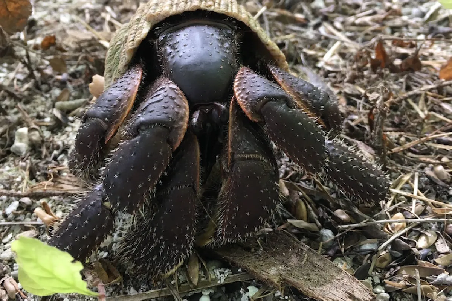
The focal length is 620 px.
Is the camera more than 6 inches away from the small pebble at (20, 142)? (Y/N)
Y
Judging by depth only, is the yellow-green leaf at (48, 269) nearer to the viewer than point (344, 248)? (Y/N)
Y
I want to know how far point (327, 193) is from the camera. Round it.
8 inches
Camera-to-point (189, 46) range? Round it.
7 inches
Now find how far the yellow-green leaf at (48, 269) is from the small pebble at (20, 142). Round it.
4 inches
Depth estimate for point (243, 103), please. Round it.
7 inches
